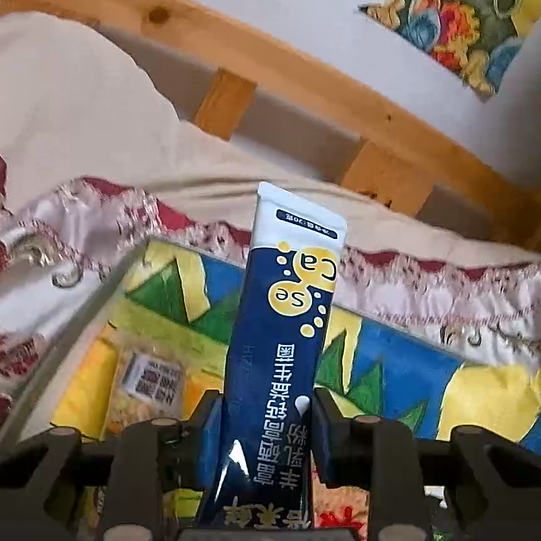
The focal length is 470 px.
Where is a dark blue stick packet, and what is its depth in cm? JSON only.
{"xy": [263, 471], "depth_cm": 12.8}
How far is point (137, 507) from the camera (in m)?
0.067
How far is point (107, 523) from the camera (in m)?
0.062
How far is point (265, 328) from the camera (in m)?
0.138
